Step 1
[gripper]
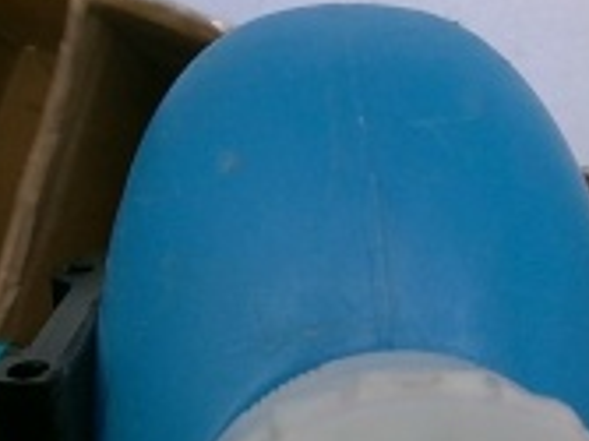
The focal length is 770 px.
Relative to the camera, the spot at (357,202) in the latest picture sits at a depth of 8.1 centimeters.
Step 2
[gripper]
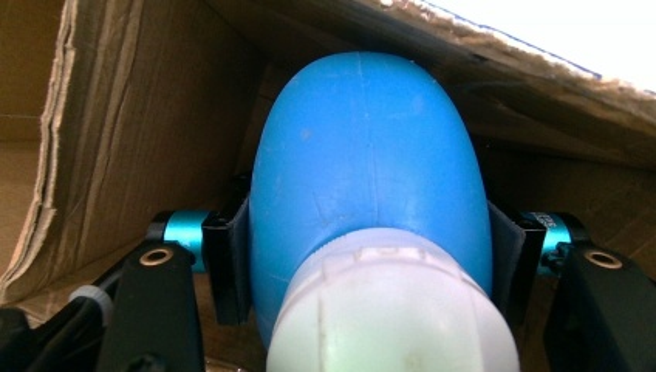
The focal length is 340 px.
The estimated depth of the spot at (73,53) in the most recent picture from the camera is 7.1 centimeters.
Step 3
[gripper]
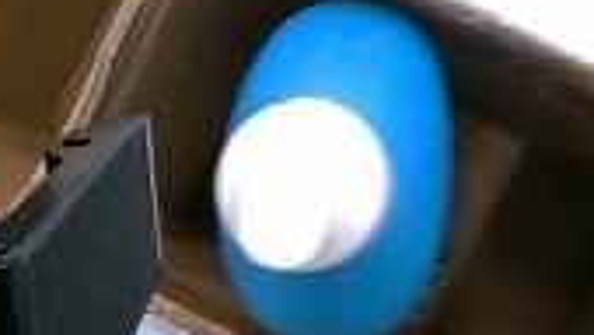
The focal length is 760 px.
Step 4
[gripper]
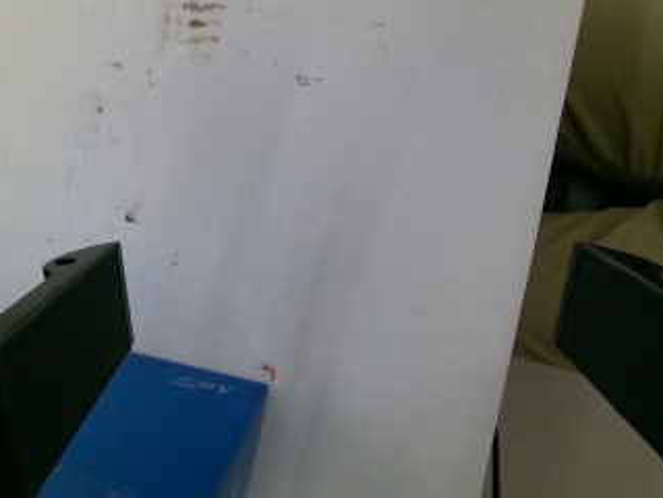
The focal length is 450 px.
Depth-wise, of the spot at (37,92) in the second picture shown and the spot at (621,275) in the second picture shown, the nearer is the spot at (621,275) in the second picture shown.
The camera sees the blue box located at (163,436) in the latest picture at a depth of 20.0 centimeters.
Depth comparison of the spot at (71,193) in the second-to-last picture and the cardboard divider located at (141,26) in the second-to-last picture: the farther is the cardboard divider located at (141,26) in the second-to-last picture.
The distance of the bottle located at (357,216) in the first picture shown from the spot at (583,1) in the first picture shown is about 28.1 centimeters.
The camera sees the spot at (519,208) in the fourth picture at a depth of 28.6 centimeters.
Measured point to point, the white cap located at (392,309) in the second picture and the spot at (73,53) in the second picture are 8.2 centimeters apart.
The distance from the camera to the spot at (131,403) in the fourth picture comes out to 22.3 centimeters.
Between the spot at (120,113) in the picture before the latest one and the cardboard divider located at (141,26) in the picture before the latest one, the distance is 2.5 centimeters.
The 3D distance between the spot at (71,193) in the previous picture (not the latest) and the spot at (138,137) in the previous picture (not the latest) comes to 1.9 centimeters.
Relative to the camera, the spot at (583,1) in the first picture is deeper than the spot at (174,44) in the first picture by 14.0 centimeters.
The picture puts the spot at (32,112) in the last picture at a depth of 29.1 centimeters.
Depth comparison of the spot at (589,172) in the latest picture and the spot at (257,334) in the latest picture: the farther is the spot at (589,172) in the latest picture.
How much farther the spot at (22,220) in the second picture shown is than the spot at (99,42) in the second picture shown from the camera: 3.4 centimeters.
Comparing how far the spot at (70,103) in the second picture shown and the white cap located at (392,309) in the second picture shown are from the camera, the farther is the spot at (70,103) in the second picture shown.
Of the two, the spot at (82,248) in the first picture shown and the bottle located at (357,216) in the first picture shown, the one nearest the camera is the bottle located at (357,216) in the first picture shown.
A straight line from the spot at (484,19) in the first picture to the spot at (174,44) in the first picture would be 18.3 centimeters long.
